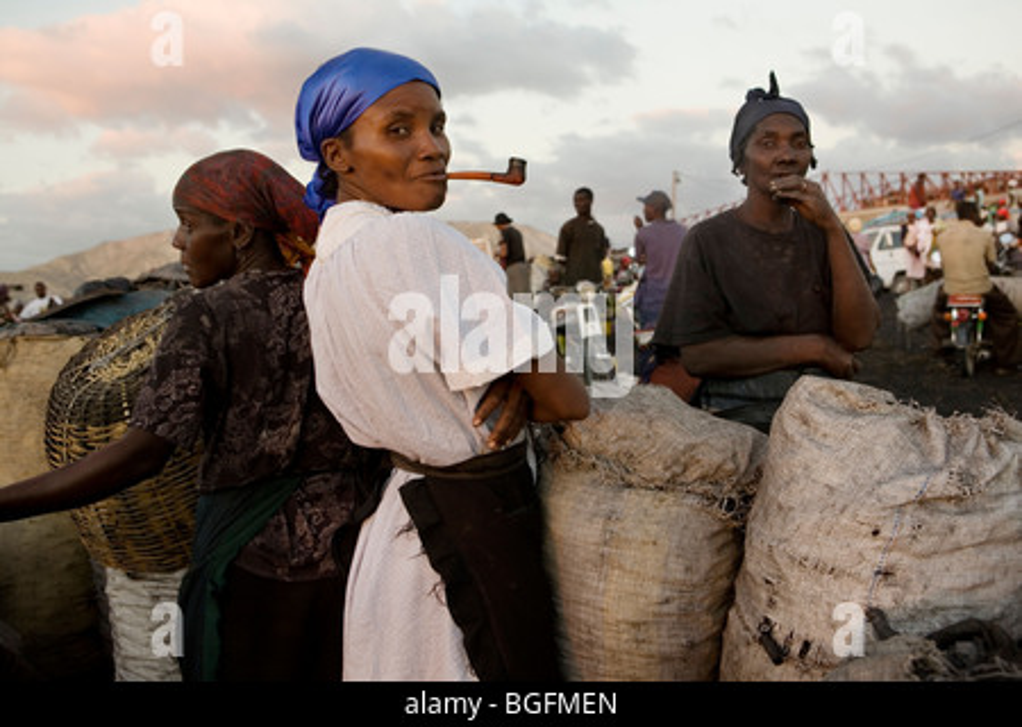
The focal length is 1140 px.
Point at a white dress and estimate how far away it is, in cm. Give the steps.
Pixel: (409, 403)
Edge pixels: (400, 680), (409, 216)
Size in pixels = √((409 − 400)² + (680 − 216)²) = 464 px
Actual size ≈ 79.0 cm
Distance = focal length × actual size ÷ size in pixels = 1140 × 79.0 ÷ 464 = 194.1 cm
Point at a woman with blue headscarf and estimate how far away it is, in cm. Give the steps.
Pixel: (423, 389)
Edge pixels: (364, 48), (478, 675)
Size in pixels = √((478 − 364)² + (675 − 48)²) = 637 px
Actual size ≈ 111.1 cm
Distance = focal length × actual size ÷ size in pixels = 1140 × 111.1 ÷ 637 = 198.8 cm
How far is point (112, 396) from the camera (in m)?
2.736
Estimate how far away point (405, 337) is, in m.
1.908
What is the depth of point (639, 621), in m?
2.088
